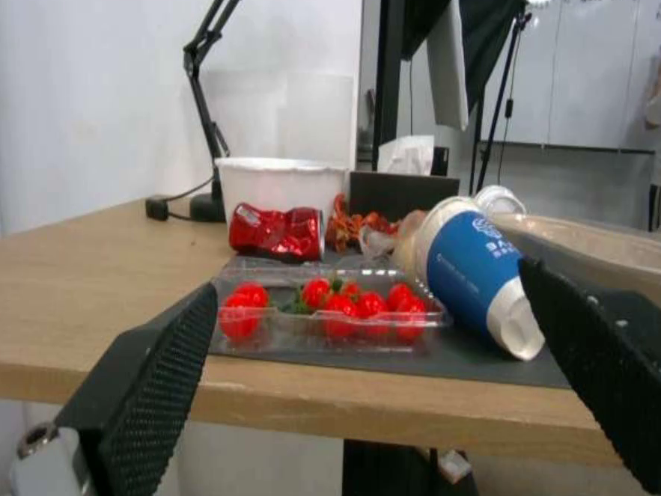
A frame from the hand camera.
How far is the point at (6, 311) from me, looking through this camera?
Approx. 316 mm

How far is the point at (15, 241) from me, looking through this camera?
Approx. 503 mm

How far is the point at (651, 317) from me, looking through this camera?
Approx. 77 mm

